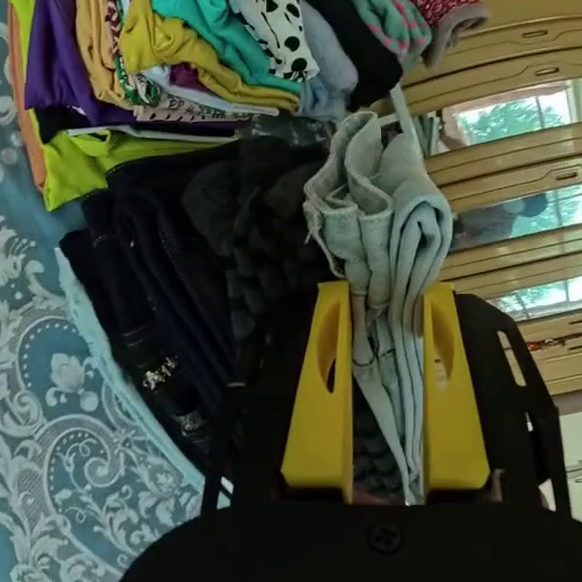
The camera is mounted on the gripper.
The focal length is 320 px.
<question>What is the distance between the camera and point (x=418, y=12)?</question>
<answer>Looks like 28.0 in.</answer>
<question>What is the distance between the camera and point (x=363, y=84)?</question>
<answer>Looks like 38.9 in.</answer>
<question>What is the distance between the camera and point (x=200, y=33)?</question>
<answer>Looks like 13.3 in.</answer>
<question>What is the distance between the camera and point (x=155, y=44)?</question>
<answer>Looks like 12.6 in.</answer>
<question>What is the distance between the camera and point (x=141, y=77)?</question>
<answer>Looks like 14.8 in.</answer>
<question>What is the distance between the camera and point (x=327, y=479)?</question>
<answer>Looks like 2.5 in.</answer>
